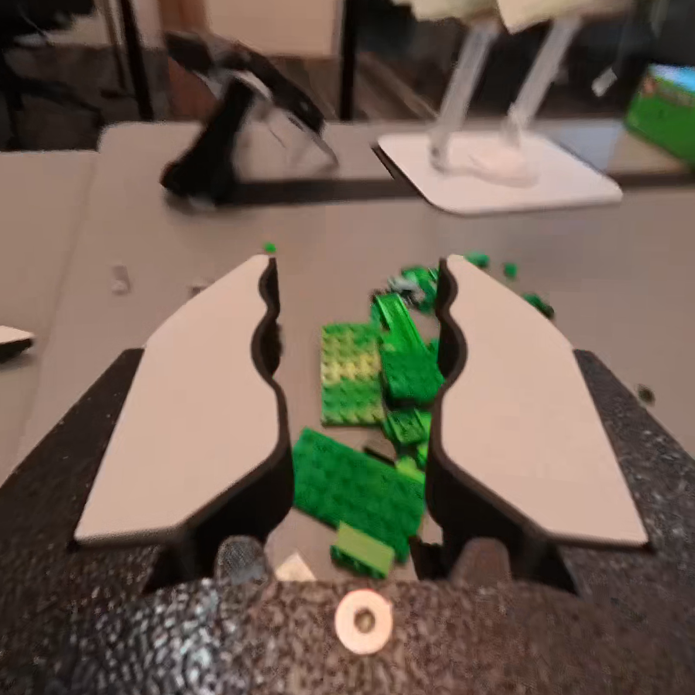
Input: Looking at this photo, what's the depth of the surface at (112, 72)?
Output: roughly 271.8 cm
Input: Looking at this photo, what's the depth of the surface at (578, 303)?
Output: roughly 33.5 cm
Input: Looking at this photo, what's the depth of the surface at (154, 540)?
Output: roughly 6.5 cm
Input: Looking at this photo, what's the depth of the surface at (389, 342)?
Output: roughly 27.6 cm
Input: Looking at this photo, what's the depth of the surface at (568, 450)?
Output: roughly 7.4 cm
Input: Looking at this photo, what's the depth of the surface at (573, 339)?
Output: roughly 30.7 cm
